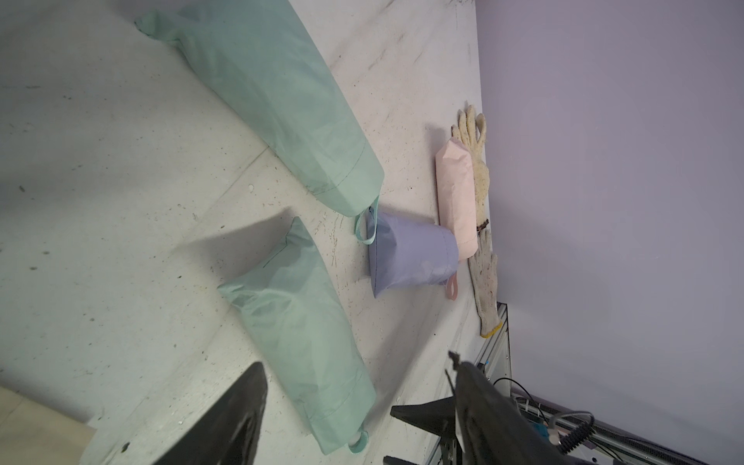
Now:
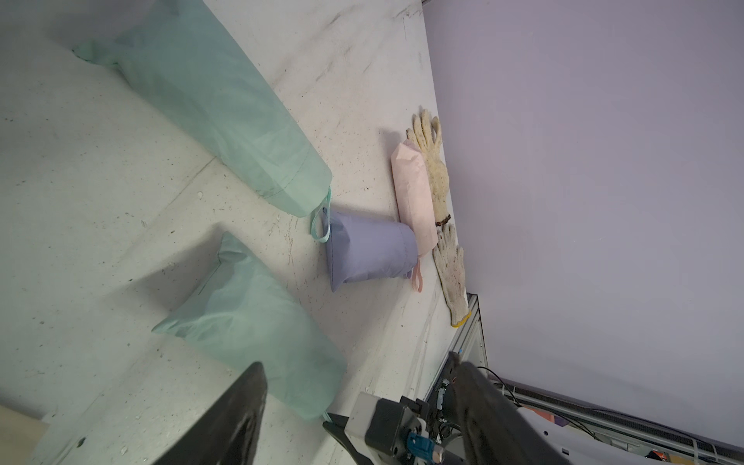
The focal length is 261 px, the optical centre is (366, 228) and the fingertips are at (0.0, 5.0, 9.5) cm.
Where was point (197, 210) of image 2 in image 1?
[248, 204]
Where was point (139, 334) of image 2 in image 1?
[185, 334]
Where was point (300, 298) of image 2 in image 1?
[341, 302]
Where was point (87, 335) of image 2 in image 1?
[136, 334]
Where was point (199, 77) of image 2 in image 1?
[263, 58]
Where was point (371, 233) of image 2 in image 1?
[416, 237]
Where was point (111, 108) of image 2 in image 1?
[169, 89]
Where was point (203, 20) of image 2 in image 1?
out of view
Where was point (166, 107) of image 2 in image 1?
[224, 90]
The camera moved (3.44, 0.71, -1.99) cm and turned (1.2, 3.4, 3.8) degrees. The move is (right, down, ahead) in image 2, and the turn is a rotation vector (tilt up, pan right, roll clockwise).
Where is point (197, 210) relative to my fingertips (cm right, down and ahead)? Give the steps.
In image 1: (248, 204)
Lens distortion: small
With the camera's turn undone = (248, 204) rotated by (-1.2, -3.4, -3.8) degrees = (228, 217)
Parallax in x = 228 - 197 = 31 px
Pixels from centre = 228 - 366 = -138 px
Depth = (focal length * move right - pixels from centre * move ahead) / parallax = (261 * 3.44 - (-138) * (-1.99)) / 31 = (897.84 - 274.62) / 31 = 623.22 / 31 = 20.1 cm
Right of the camera = (x - centre x) * depth / focal length = (197 - 366) * 20.1 / 261 = -13.0 cm
Down from the camera = (y - centre y) * depth / focal length = (210 - 228) * 20.1 / 261 = -1.4 cm
Offset = (right, down, depth) - fingertips = (-13.0, -1.4, 20.1) - (0.0, 5.0, 9.5) = (-13.0, -6.4, 10.6) cm
Between the fingers? no
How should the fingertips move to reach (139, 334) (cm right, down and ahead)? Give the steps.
In image 1: (185, 334)
Lens distortion: small
With the camera's turn undone = (185, 334) rotated by (-1.2, -3.4, -3.8) degrees = (167, 358)
Parallax in x = 167 - 139 = 28 px
Pixels from centre = 167 - 366 = -199 px
Depth = (focal length * move right - pixels from centre * move ahead) / parallax = (261 * 3.44 - (-199) * (-1.99)) / 28 = (897.84 - 396.01) / 28 = 501.83 / 28 = 17.9 cm
Right of the camera: about -15.6 cm
Down from the camera: about 6.8 cm
Offset = (right, down, depth) - fingertips = (-15.6, 6.8, 17.9) - (0.0, 5.0, 9.5) = (-15.6, 1.8, 8.4) cm
Between the fingers? no
